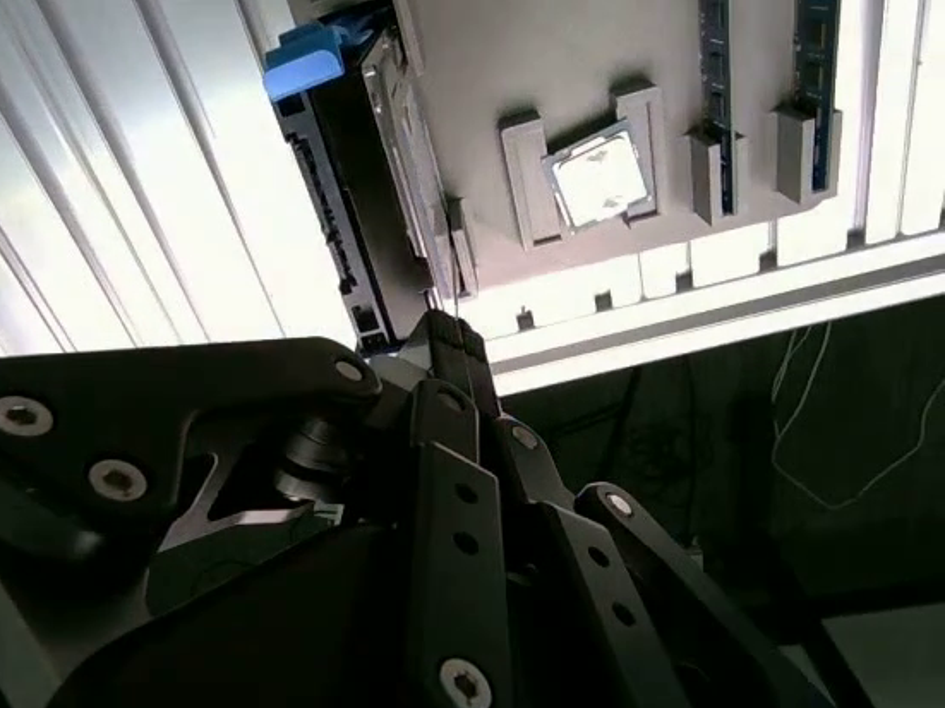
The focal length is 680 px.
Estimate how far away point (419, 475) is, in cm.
9.4
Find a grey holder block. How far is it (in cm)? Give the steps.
Location: (794, 124)
Edge pixels: (807, 114), (807, 204)
Span in the image = 204 - 114 = 90 px
Real span ~ 3.7 cm
Depth = focal length * real span / span in the image = 680 * 3.7 / 90 = 28.0 cm
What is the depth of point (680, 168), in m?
0.296
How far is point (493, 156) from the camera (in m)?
0.298
